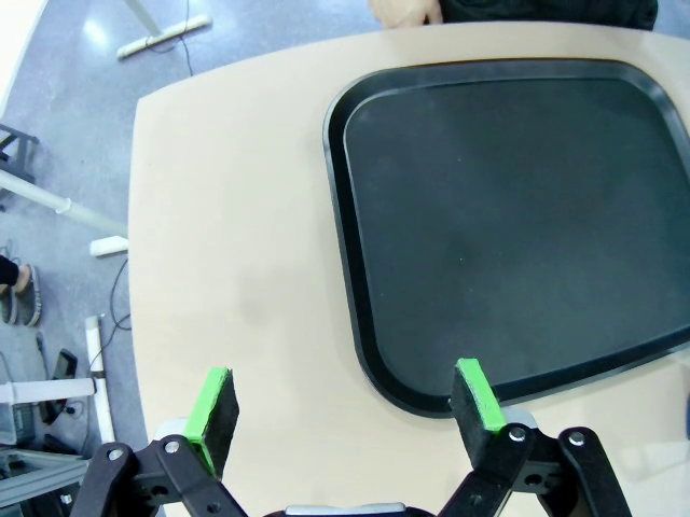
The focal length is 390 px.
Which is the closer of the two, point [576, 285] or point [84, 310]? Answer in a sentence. Point [576, 285] is nearer the lens.
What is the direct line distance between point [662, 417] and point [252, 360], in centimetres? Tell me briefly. 34.1 centimetres or so.
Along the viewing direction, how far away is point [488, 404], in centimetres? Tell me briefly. Depth: 10.4 centimetres.
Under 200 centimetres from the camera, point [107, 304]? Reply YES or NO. YES.
